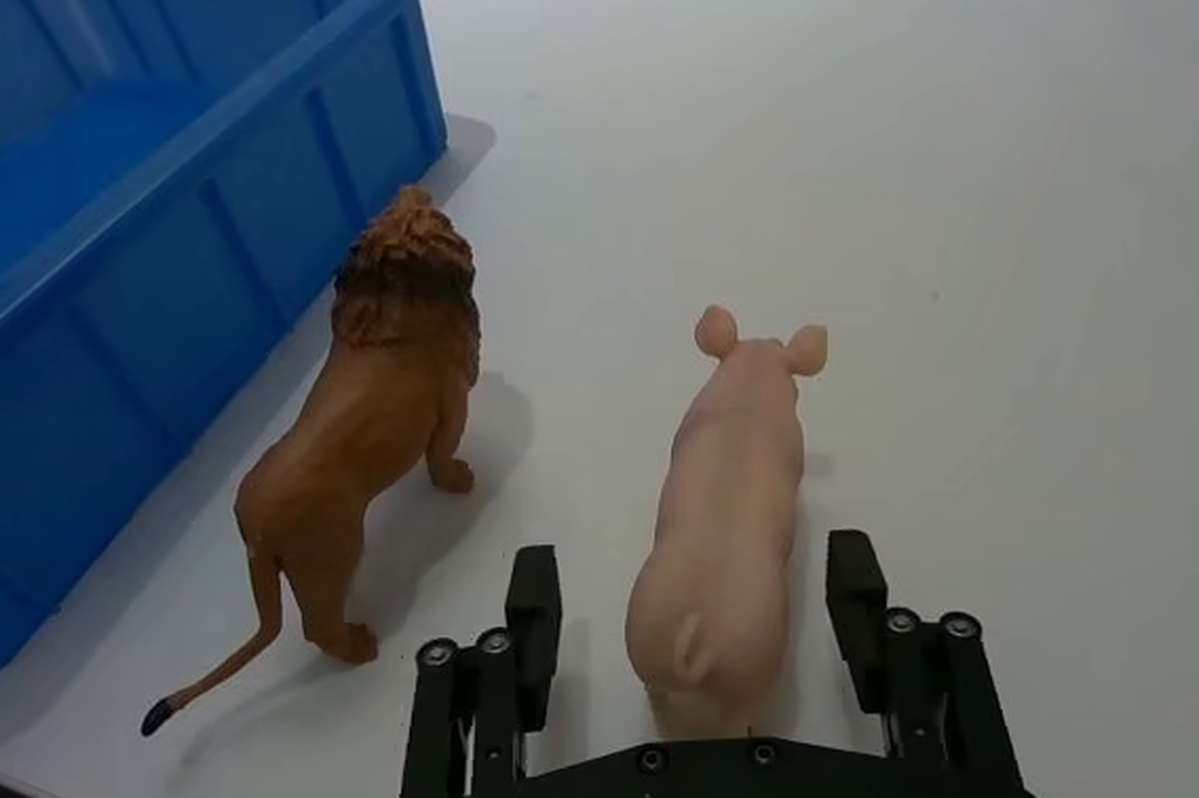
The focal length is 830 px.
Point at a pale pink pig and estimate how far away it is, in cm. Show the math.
Position in the image: (727, 505)
Endpoints: (657, 516), (793, 536)
Size in the image = sqrt((793 - 657)^2 + (536 - 516)^2) = 137 px
True size: about 2.7 cm
Depth = focal length * true size / size in the image = 830 * 2.7 / 137 = 16.4 cm
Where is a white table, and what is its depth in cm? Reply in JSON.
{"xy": [1054, 165], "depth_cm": 31.1}
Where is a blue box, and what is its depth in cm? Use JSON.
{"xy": [191, 165], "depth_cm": 19.4}
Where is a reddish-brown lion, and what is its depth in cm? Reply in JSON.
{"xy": [381, 442], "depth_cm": 17.2}
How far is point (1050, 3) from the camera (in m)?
0.401
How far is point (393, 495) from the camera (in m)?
0.213
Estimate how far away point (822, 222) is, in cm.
29.0
